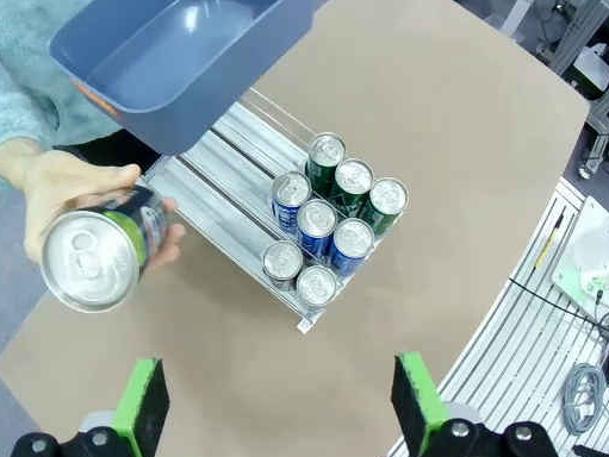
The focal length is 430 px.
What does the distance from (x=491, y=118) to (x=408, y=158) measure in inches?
8.15

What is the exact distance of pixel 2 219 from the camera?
5.153 ft

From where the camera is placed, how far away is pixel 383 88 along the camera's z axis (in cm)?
76.7

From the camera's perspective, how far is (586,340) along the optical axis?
785 millimetres

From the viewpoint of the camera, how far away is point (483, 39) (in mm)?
820

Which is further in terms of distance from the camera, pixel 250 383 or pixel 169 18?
pixel 250 383

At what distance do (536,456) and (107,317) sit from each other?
0.68 meters

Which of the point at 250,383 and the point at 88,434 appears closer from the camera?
the point at 88,434

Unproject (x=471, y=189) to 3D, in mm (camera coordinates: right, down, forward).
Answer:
(295, -68, 720)

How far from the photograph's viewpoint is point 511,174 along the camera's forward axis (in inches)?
28.80

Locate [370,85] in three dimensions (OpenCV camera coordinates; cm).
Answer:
(12.4, -26.8, 76.8)

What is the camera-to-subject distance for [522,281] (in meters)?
0.82

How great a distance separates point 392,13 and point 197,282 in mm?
672

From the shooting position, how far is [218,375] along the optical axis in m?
0.62

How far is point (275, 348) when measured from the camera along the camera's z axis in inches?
25.11

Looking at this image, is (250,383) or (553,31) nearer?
(250,383)
